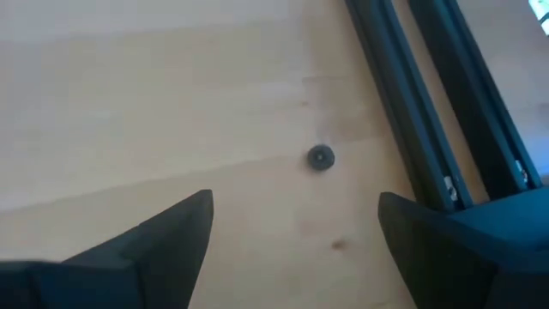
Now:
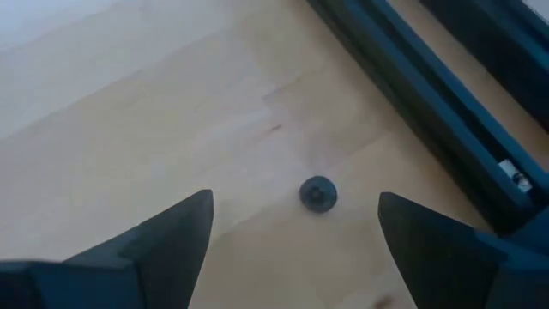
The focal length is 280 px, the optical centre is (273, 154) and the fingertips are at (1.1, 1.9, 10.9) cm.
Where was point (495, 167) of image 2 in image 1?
[440, 179]
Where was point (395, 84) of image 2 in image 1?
[394, 103]
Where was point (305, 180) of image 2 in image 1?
[314, 145]
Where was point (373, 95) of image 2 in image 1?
[376, 105]
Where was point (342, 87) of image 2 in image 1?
[358, 92]
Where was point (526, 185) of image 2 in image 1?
[454, 197]
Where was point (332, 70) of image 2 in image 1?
[354, 78]
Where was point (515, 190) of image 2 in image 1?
[447, 197]
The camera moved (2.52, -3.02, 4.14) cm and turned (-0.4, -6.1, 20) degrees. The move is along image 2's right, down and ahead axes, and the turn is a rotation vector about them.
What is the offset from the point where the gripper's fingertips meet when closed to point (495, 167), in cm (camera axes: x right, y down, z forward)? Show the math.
Match in image 1: (440, 179)
Lens distortion: small
With the camera's turn undone = (440, 179) rotated by (0.4, 6.1, -20) degrees = (481, 110)
Disparity in y = 110 - 167 = -57 px
Pixels from centre = 110 - 154 = -44 px
Depth = (focal length × move down - pixels from centre × move ahead) / disparity = (280 × (-3.02) - (-44) × 4.14) / (-57) = (-845.6 - (-182.16)) / (-57) = -663.44 / (-57) = 11.6 cm
Right of the camera = (x - centre x) × depth / focal length = (495 - 273) × 11.6 / 280 = 9.2 cm
Down from the camera = (y - centre y) × depth / focal length = (167 - 154) × 11.6 / 280 = 0.5 cm
From the fingertips = (right, down, depth) - fingertips = (9.2, 0.5, 11.6) - (1.1, 1.9, 10.9) = (8.1, -1.4, 0.7) cm
Would closing now pinch that exact spot? no
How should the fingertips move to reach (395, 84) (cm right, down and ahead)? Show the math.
Match in image 1: (394, 103)
Lens distortion: small
With the camera's turn undone = (394, 103) rotated by (0.4, 6.1, -20) degrees = (404, 53)
Disparity in y = 53 - 84 = -31 px
Pixels from centre = 53 - 154 = -101 px
Depth = (focal length × move down - pixels from centre × move ahead) / disparity = (280 × (-3.02) - (-101) × 4.14) / (-31) = (-845.6 - (-418.14)) / (-31) = -427.46 / (-31) = 13.8 cm
Right of the camera = (x - centre x) × depth / focal length = (395 - 273) × 13.8 / 280 = 6.0 cm
Down from the camera = (y - centre y) × depth / focal length = (84 - 154) × 13.8 / 280 = -3.5 cm
From the fingertips = (right, down, depth) - fingertips = (6.0, -3.5, 13.8) - (1.1, 1.9, 10.9) = (4.9, -5.4, 2.9) cm
Would closing now pinch that exact spot? no
